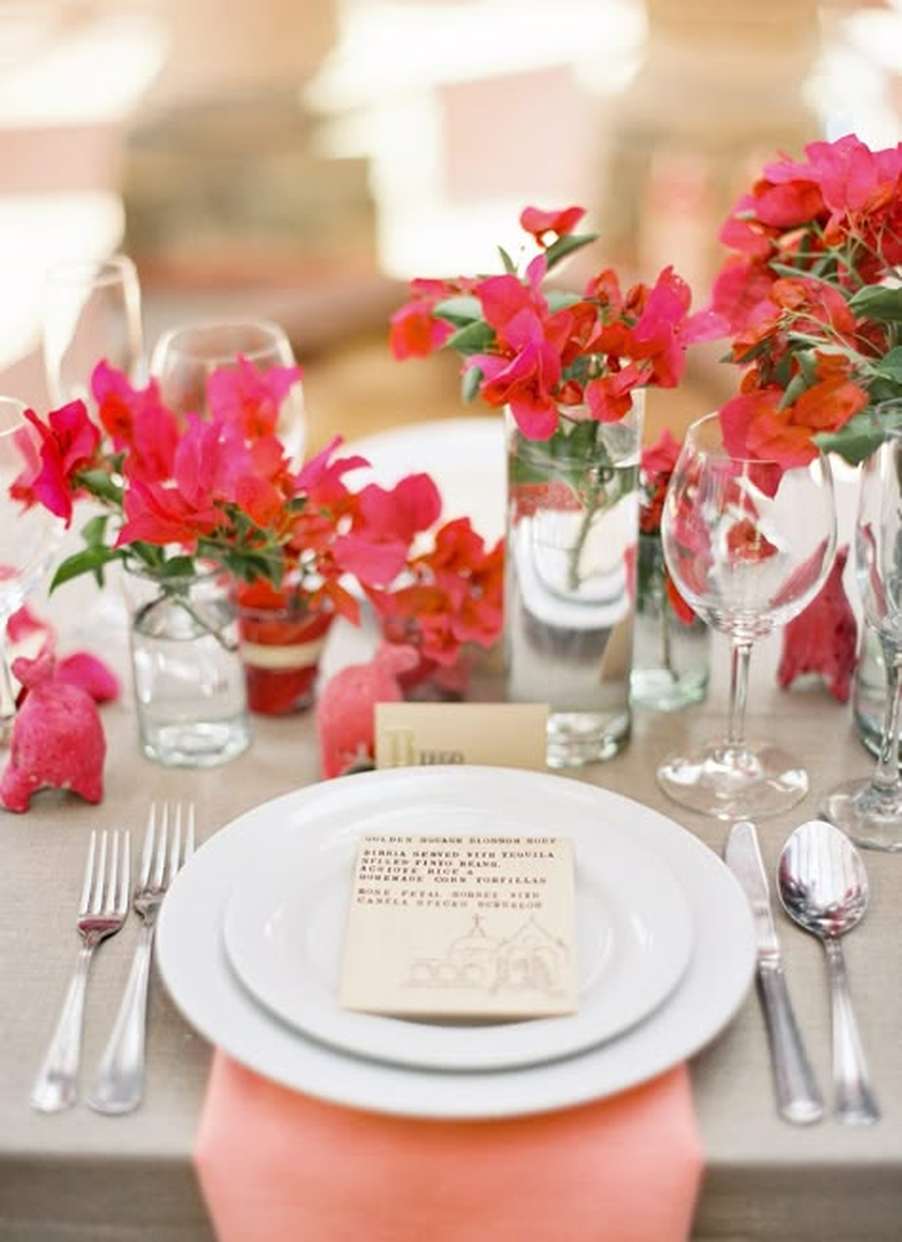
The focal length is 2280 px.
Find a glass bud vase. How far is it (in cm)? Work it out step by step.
Pixel: (573, 579)
Opposite edges: (569, 765), (573, 411)
Span in pixels = √((573 - 569)² + (765 - 411)²) = 354 px
True span ≈ 18.8 cm
Distance = focal length × true span / span in pixels = 2280 × 18.8 / 354 = 121.1 cm
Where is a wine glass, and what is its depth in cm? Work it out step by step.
Pixel: (743, 598)
Opposite edges: (716, 415), (735, 818)
Span in pixels = √((735 - 716)² + (818 - 415)²) = 403 px
True span ≈ 20.2 cm
Distance = focal length × true span / span in pixels = 2280 × 20.2 / 403 = 114.3 cm
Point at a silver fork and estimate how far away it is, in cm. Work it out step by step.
Pixel: (132, 1009)
Opposite edges: (113, 1111), (177, 803)
Span in pixels = √((177 - 113)² + (1111 - 803)²) = 315 px
True span ≈ 13.8 cm
Distance = focal length × true span / span in pixels = 2280 × 13.8 / 315 = 99.9 cm
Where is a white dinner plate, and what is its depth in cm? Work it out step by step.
Pixel: (431, 1086)
Opposite edges: (156, 950), (750, 961)
Span in pixels = √((750 - 156)² + (961 - 950)²) = 594 px
True span ≈ 26.0 cm
Distance = focal length × true span / span in pixels = 2280 × 26.0 / 594 = 99.8 cm
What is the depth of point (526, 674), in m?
1.24
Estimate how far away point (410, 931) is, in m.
1.03
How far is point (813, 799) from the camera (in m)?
1.19
